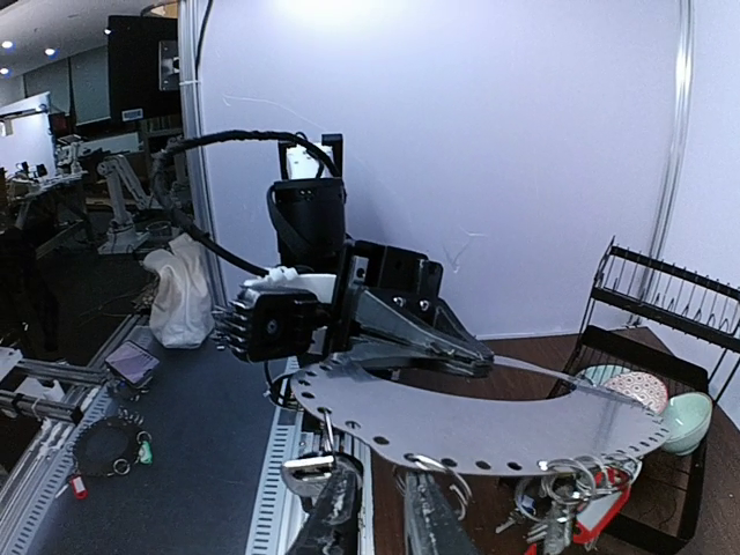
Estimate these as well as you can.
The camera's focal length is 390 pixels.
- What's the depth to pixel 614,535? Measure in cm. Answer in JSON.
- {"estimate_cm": 35.9}
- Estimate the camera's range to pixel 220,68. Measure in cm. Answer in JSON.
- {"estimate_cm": 60.9}
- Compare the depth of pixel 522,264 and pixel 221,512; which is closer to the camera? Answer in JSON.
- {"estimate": "pixel 221,512"}
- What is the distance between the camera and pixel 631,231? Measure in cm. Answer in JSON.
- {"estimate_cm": 78.6}
